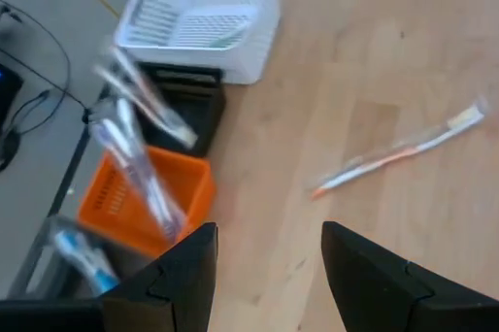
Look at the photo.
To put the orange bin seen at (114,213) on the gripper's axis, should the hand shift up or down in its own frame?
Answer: down
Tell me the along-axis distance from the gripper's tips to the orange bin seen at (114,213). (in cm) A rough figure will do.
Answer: 28
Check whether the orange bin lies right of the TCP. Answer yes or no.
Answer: No
